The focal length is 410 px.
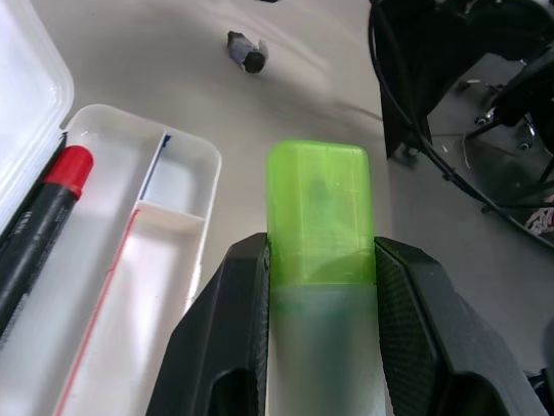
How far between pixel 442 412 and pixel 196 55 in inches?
12.16

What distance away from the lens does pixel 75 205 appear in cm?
20.2

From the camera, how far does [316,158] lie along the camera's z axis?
3.81 inches

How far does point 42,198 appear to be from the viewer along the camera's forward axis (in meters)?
0.183

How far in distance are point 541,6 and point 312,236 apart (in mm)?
253

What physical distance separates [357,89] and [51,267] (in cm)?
29.3

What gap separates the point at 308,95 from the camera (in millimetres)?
344

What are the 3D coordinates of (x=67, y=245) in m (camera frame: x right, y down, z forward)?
(-0.097, 0.017, 0.190)

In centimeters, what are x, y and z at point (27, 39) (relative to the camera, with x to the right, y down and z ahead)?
(-10.5, -7.1, 17.6)

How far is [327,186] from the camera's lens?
0.095m

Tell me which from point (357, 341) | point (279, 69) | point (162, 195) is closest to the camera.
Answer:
point (357, 341)

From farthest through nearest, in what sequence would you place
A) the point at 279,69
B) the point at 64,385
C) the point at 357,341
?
the point at 279,69 > the point at 64,385 > the point at 357,341

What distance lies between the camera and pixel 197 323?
65 millimetres

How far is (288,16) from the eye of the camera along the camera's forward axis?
0.403 metres

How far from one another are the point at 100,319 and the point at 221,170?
114 mm

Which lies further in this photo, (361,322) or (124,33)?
(124,33)

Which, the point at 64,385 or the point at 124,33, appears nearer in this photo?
the point at 64,385

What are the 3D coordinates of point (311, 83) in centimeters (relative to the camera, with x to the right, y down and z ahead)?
(3.1, -10.8, 35.6)

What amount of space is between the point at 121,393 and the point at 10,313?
0.053 meters

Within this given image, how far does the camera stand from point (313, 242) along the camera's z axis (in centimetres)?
8.9

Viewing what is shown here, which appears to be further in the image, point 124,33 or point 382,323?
point 124,33

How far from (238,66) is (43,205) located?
199mm

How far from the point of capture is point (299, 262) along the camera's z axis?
8.8cm
